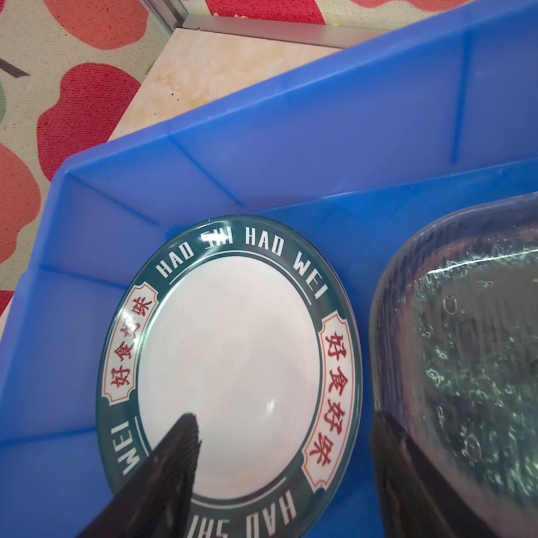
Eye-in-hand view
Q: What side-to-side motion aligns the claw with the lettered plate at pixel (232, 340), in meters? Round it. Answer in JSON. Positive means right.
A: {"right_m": -0.03}
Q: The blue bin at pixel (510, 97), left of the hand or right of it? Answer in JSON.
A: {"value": "right"}
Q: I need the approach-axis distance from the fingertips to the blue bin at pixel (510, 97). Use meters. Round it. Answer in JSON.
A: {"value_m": 0.09}
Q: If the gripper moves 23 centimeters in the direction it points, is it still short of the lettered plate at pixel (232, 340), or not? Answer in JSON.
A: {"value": false}
